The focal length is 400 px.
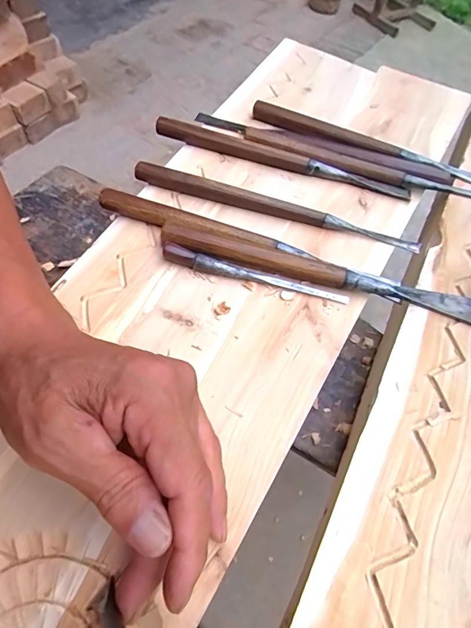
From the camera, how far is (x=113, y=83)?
1.531 meters

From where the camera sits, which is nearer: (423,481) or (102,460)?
(102,460)

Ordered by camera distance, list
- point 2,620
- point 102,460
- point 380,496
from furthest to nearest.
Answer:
point 380,496, point 2,620, point 102,460

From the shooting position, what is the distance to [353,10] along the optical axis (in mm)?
2059

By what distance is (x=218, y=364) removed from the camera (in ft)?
0.898

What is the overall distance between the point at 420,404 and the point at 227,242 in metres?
0.179

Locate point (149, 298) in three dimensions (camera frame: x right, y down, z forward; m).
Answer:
(-0.063, -0.012, 0.296)

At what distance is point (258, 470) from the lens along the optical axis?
0.774 feet

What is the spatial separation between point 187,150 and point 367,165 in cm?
17.9

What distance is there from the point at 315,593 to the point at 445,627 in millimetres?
66

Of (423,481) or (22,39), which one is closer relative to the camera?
(423,481)

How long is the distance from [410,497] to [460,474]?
0.118 feet

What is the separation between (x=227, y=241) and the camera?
31.3cm

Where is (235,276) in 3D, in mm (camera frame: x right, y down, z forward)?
(0, -29, 310)

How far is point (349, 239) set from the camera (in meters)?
0.352

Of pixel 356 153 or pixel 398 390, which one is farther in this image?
pixel 356 153

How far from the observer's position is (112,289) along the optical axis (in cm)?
30.1

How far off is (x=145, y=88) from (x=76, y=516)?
1668 millimetres

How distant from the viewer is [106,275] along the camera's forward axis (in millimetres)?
307

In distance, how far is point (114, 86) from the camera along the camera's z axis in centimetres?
152.4

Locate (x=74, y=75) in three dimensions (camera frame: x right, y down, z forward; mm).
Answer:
(-555, -821, 1384)

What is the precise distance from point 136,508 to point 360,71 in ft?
1.834

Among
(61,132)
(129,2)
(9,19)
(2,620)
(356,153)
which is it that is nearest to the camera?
(2,620)
